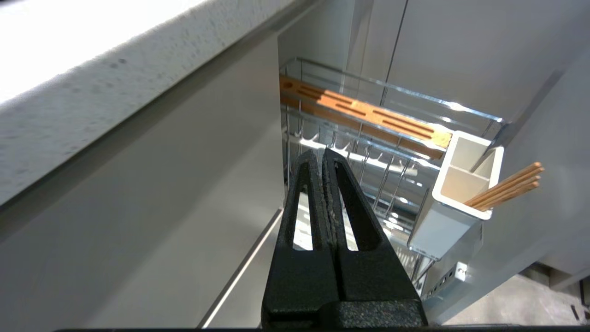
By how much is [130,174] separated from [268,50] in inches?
7.61

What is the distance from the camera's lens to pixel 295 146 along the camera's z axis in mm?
610

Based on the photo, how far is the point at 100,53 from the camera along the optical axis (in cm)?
15.0

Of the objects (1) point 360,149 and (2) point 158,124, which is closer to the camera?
(2) point 158,124

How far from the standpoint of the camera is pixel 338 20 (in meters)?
0.570

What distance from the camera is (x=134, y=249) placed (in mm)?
255

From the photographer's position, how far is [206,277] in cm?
39.3

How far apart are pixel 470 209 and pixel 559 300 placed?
0.771 m

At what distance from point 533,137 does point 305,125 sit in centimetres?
39.9

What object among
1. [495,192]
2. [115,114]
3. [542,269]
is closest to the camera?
[115,114]

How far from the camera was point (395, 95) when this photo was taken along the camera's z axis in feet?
2.270

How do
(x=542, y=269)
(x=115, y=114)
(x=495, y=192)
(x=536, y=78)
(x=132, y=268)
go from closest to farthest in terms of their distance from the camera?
1. (x=115, y=114)
2. (x=132, y=268)
3. (x=495, y=192)
4. (x=536, y=78)
5. (x=542, y=269)

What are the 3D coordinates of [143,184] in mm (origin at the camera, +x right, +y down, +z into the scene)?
(-120, 11, 238)

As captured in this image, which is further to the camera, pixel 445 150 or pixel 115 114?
pixel 445 150

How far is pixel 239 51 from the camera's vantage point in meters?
0.282

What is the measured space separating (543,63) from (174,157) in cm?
62.8

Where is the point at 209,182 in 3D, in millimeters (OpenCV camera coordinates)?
(-89, 13, 318)

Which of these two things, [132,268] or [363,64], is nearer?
[132,268]

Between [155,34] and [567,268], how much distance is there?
3.607 feet

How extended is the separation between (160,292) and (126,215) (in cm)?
12.2

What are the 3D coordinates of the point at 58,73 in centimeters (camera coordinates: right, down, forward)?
(-10.9, -4.5, 13.8)

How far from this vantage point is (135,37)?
0.535 ft

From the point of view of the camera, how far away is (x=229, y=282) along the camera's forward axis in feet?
1.548
